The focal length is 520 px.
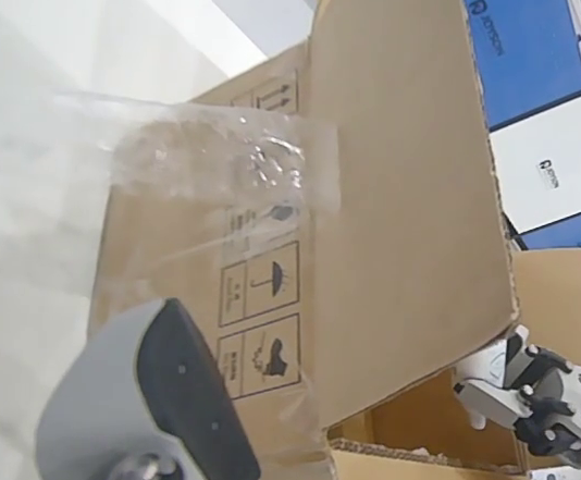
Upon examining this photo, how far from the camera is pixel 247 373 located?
0.25 metres

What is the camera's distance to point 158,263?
1.089 feet

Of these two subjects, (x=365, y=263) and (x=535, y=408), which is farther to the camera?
(x=535, y=408)

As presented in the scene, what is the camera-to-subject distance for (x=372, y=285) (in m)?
0.20

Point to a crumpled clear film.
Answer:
(221,159)

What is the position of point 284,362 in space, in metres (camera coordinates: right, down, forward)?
(-0.003, 0.054, 0.237)

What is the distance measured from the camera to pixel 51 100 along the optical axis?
1.280 ft

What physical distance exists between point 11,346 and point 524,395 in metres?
0.31

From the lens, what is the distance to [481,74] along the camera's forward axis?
298.7 cm

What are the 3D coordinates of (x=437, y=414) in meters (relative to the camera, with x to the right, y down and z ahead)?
(0.140, 0.171, 0.486)

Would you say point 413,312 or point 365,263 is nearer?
point 413,312

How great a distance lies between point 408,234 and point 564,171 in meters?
3.83

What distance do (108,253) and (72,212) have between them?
3.1 cm

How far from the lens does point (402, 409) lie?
1.690 feet

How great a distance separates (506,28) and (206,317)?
2.96 meters

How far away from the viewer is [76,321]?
34.1cm

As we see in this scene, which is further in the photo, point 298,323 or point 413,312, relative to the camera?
point 298,323

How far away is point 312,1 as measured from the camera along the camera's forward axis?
247.7 cm
